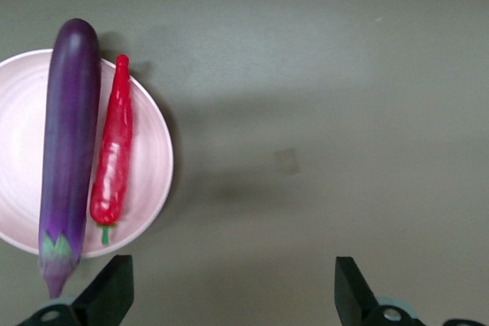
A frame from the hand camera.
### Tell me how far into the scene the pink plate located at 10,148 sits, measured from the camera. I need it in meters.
0.332 meters.

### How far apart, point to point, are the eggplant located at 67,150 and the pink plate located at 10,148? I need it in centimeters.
That's roughly 9.0 centimeters.

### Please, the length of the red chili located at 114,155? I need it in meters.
0.144 meters.

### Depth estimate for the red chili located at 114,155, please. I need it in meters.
It's about 0.316 meters away.

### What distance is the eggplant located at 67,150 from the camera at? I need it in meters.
That's 0.290 meters.

